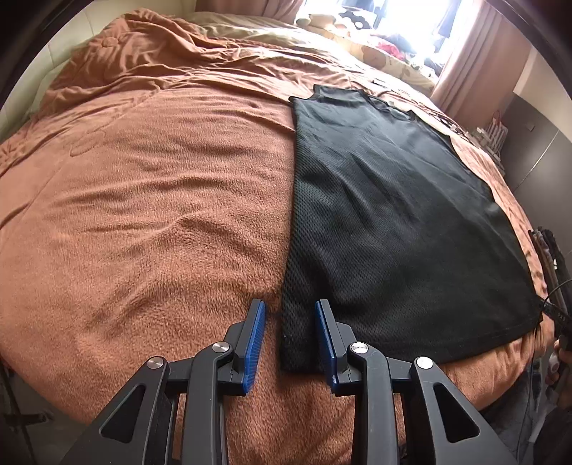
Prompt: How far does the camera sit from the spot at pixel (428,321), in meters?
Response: Its depth is about 0.126 m.

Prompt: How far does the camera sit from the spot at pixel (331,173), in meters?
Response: Its depth is about 0.182 m.

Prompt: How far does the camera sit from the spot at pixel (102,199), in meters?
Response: Its depth is about 0.128 m.

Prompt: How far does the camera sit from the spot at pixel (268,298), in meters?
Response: Its depth is about 0.117 m.

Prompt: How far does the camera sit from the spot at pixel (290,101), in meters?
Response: Its depth is about 0.294 m.

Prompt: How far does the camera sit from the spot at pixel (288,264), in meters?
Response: Its depth is about 0.126 m.

